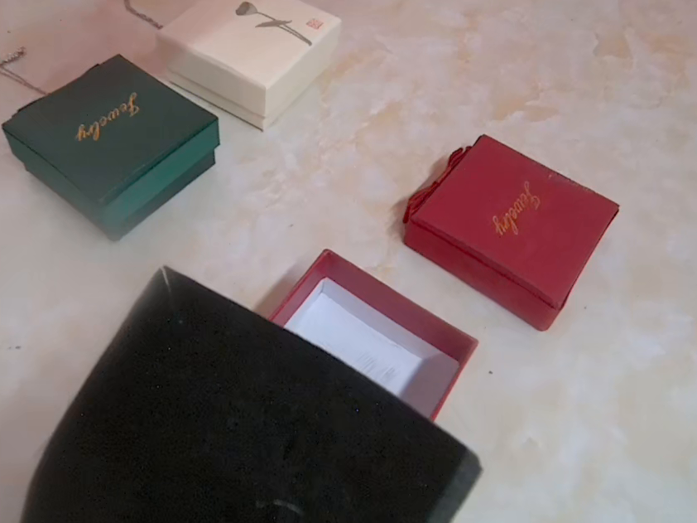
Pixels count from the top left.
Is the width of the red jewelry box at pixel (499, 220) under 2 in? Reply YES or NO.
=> NO
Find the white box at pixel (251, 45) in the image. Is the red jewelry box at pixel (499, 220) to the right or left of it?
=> right
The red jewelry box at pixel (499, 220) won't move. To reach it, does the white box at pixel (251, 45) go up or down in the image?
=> down
